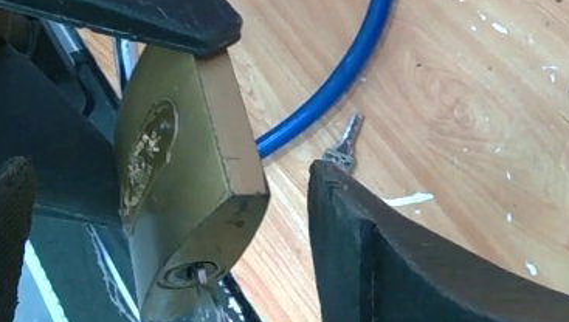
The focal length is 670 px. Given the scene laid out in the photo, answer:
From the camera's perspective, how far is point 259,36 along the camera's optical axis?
0.432 meters

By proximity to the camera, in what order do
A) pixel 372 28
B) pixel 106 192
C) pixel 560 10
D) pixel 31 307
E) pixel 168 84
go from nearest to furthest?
1. pixel 168 84
2. pixel 106 192
3. pixel 560 10
4. pixel 372 28
5. pixel 31 307

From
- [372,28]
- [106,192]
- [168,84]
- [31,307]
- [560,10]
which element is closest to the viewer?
[168,84]

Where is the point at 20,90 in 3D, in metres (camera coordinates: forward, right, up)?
(0.197, -0.082, 0.021)

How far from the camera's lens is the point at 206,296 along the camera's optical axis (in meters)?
0.157

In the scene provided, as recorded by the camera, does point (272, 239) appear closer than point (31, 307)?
Yes

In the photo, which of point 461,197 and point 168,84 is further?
point 461,197

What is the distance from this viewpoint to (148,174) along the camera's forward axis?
0.492ft

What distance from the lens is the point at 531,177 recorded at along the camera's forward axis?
354 mm

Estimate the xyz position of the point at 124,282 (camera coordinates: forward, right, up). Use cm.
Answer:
(44.8, -10.8, -8.1)

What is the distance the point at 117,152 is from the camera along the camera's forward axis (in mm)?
172

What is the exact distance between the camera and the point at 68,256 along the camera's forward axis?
0.472 m

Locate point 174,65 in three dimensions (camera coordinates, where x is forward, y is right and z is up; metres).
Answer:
(0.140, -0.024, 0.020)

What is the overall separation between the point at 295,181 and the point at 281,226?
28 mm

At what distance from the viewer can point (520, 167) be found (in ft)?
1.170

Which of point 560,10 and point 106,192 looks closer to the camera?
point 106,192

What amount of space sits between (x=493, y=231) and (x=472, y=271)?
0.920 ft

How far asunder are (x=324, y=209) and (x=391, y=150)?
257mm

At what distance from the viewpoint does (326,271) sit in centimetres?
13.4

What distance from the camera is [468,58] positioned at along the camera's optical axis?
37.4 centimetres

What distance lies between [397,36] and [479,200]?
0.103 metres

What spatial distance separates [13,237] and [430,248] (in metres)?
0.080

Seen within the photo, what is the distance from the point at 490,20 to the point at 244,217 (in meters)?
0.283
